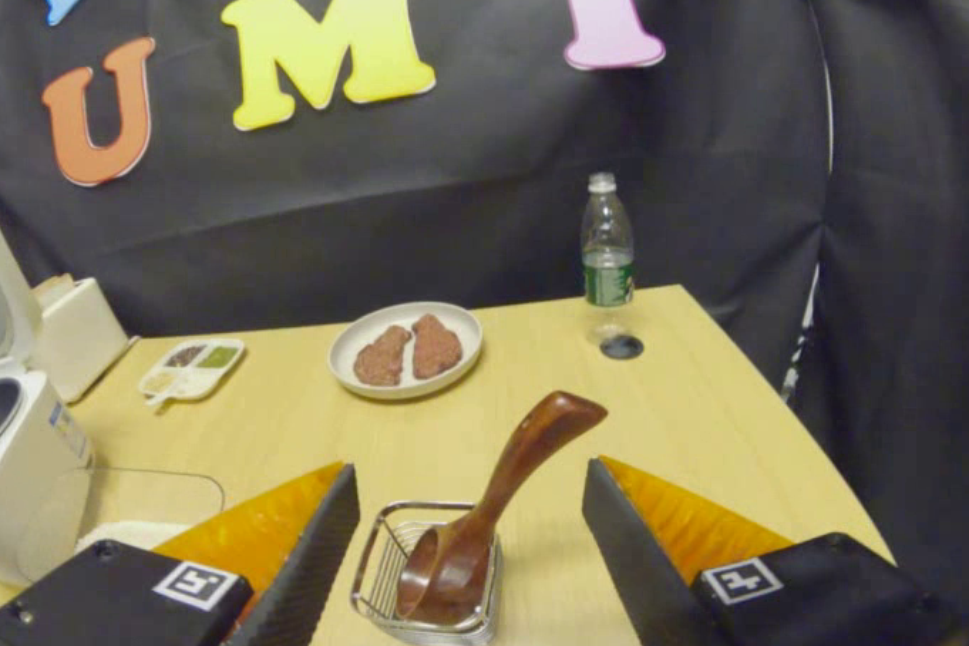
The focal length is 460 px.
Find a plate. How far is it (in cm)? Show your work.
Pixel: (394, 316)
Edge pixels: (329, 368), (483, 334)
Span in pixels = √((483 - 329)² + (368 - 334)²) = 158 px
Physical span ≈ 20.2 cm
Depth = focal length · physical span / span in pixels = 460 · 20.2 / 158 = 58.8 cm
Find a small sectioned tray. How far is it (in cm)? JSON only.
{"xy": [192, 366], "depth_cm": 59.1}
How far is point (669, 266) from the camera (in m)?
0.74
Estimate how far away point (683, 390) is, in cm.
41.9
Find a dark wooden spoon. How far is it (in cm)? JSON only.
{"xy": [444, 569], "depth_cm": 19.4}
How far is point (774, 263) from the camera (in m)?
0.73
